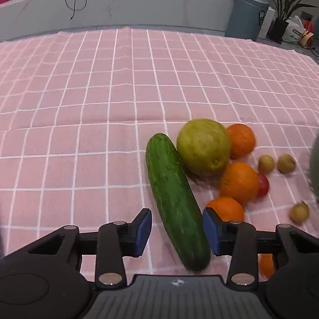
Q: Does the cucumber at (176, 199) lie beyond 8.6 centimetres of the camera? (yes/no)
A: yes
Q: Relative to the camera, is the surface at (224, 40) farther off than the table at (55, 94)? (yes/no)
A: yes
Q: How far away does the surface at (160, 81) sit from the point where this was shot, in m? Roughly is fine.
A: 0.36
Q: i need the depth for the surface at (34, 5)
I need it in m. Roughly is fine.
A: 1.14
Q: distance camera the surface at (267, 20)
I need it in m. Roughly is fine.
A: 1.46
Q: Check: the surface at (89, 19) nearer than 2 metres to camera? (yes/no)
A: yes
